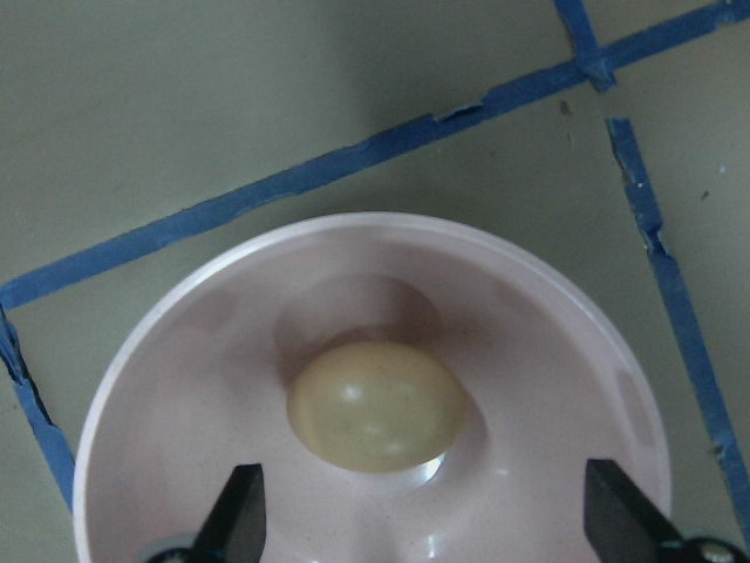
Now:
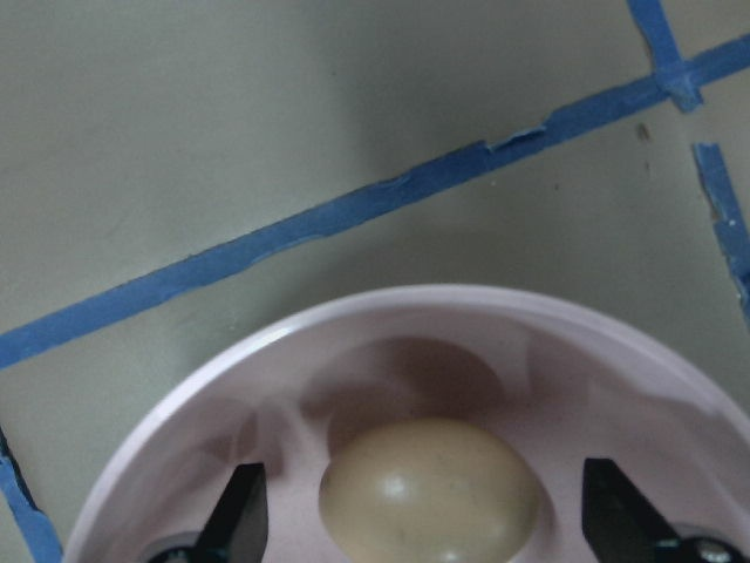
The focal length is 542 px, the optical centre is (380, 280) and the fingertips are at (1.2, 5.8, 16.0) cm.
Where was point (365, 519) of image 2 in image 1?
[320, 415]
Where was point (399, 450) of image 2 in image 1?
[349, 362]
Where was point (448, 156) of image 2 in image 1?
[401, 127]
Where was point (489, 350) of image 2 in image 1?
[429, 284]
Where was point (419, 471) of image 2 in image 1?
[365, 378]
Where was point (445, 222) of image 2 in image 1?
[399, 182]
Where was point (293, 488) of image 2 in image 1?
[267, 401]
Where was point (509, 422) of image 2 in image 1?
[448, 349]
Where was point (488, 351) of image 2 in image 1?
[428, 285]
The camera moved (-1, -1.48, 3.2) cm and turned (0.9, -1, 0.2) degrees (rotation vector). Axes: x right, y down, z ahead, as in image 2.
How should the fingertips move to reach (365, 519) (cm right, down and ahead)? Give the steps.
Same point in image 1: (320, 415)
Lens distortion: small
Corrected for the turn = (320, 415) rotated by (-0.9, 1, -0.2) degrees = (330, 424)
Shift in y = 424 − 519 = -95 px
Pixels from centre = 424 − 280 = 144 px
Depth = (focal length × move down − pixels from centre × move ahead) ÷ shift = (542 × (-1.48) − 144 × 3.2) ÷ (-95) = (-802.16 − 460.8) ÷ (-95) = -1262.96 ÷ (-95) = 13.3 cm
Right of the camera = (x − centre x) × depth ÷ focal length = (365 − 380) × 13.3 ÷ 542 = -0.4 cm
Down from the camera = (y − centre y) × depth ÷ focal length = (519 − 280) × 13.3 ÷ 542 = 5.9 cm
From the fingertips = (right, down, depth) − fingertips = (-0.4, 5.9, 13.3) − (1.2, 5.8, 16.0) = (-1.6, 0.1, -2.7) cm
Would closing now pinch that exact spot? maybe
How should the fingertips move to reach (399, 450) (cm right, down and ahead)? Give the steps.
Same point in image 1: (349, 362)
Lens distortion: small
Corrected for the turn = (349, 362) rotated by (-0.9, 1, -0.2) degrees = (359, 371)
Shift in y = 371 − 450 = -79 px
Pixels from centre = 371 − 280 = 91 px
Depth = (focal length × move down − pixels from centre × move ahead) ÷ shift = (542 × (-1.48) − 91 × 3.2) ÷ (-79) = (-802.16 − 291.2) ÷ (-79) = -1093.36 ÷ (-79) = 13.8 cm
Right of the camera = (x − centre x) × depth ÷ focal length = (399 − 380) × 13.8 ÷ 542 = 0.5 cm
Down from the camera = (y − centre y) × depth ÷ focal length = (450 − 280) × 13.8 ÷ 542 = 4.3 cm
From the fingertips = (right, down, depth) − fingertips = (0.5, 4.3, 13.8) − (1.2, 5.8, 16.0) = (-0.7, -1.5, -2.2) cm
Would closing now pinch that exact spot? maybe
